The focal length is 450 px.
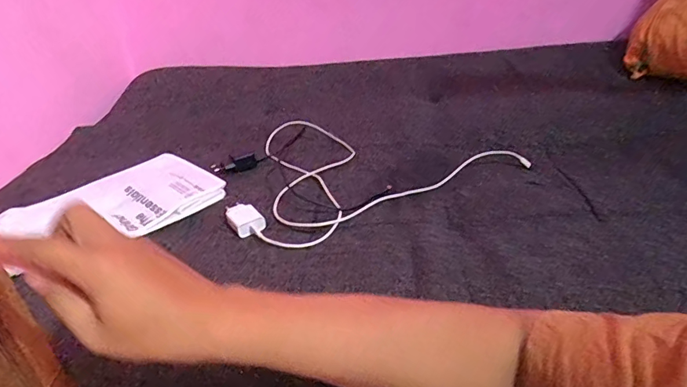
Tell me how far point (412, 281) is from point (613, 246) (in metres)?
0.275

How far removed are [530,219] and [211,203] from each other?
0.497m

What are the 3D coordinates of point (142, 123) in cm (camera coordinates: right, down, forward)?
(-50.3, -17.6, 113.2)

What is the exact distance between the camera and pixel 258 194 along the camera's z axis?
76.2 centimetres

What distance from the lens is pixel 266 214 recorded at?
27.56 inches

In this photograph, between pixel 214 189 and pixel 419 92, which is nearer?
pixel 214 189

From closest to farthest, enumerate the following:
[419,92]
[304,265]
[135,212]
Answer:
[304,265]
[135,212]
[419,92]

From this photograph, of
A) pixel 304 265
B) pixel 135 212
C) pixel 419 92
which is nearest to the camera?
pixel 304 265

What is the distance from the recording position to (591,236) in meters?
0.618

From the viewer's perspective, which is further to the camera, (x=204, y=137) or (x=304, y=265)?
(x=204, y=137)

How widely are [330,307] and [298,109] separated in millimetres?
851

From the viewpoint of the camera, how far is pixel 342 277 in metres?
0.591

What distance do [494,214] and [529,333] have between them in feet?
1.329

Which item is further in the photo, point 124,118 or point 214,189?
point 124,118

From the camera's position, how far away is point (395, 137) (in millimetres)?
1086

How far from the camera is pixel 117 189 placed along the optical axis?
2.536ft

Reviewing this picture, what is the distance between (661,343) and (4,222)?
813 mm

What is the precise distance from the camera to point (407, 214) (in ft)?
2.228

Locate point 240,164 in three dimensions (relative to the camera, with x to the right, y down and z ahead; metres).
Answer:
(-0.193, -0.053, 0.845)

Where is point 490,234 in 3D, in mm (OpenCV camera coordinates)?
(212, 60, 653)

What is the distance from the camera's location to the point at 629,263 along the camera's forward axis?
1.979 feet

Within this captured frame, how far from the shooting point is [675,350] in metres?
0.265

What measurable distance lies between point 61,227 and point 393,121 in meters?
0.874
